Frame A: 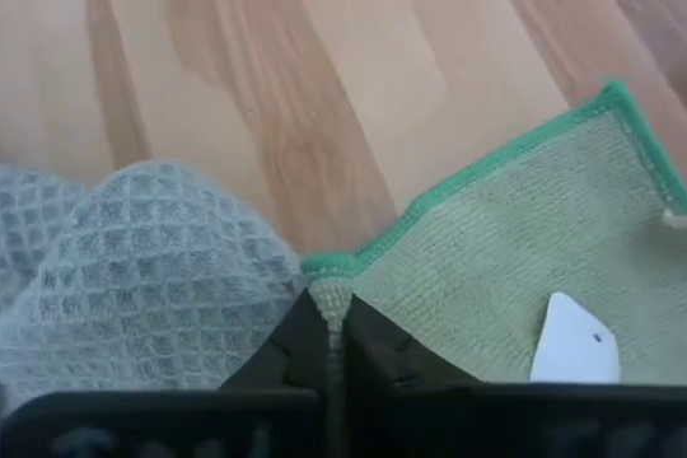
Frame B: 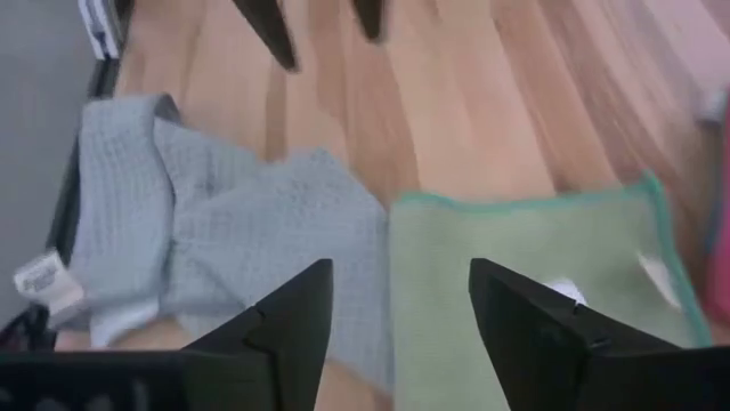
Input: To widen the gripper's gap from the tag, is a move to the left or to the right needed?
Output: right
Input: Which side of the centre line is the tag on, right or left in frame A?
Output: right
